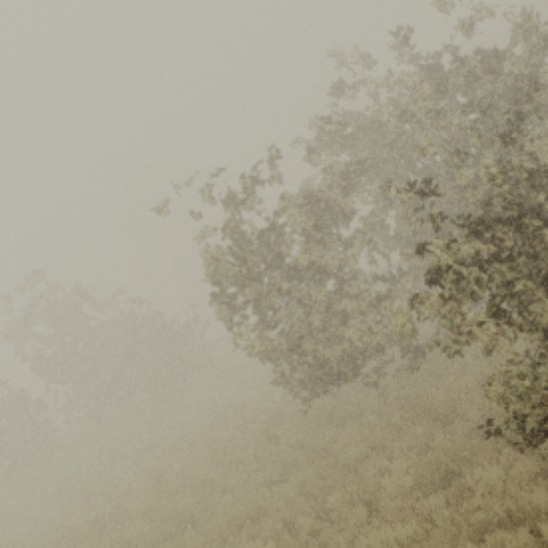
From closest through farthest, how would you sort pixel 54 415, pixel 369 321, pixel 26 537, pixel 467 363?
pixel 369 321, pixel 467 363, pixel 26 537, pixel 54 415

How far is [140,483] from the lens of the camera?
16847 millimetres

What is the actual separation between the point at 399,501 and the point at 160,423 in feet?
51.7

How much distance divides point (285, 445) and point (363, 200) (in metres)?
5.25

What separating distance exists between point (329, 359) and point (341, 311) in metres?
1.34

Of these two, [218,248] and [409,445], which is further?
[218,248]

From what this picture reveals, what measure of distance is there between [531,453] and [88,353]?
23308mm

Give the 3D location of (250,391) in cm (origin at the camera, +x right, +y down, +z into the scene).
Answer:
(-56, 358, 2128)

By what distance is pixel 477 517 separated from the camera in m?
7.82

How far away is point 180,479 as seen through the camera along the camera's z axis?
16145 millimetres

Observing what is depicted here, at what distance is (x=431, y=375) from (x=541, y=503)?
25.0ft

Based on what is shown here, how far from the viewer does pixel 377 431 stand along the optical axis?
11.8 metres

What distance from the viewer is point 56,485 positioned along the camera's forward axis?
22019 mm

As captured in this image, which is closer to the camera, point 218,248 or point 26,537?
point 218,248

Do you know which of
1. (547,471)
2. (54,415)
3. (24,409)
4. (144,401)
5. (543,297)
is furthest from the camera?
(54,415)

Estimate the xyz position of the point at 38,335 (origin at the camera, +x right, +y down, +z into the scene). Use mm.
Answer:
(-9634, 2350, 29608)

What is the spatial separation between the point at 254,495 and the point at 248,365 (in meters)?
16.2

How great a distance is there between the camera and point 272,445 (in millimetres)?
14323

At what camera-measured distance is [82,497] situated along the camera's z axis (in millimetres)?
19219

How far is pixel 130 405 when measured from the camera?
33.0 meters

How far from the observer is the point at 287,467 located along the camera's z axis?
12.8 metres

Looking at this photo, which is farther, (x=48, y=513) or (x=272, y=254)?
(x=48, y=513)

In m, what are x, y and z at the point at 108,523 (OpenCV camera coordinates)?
(-3.40, 5.27, 15.56)
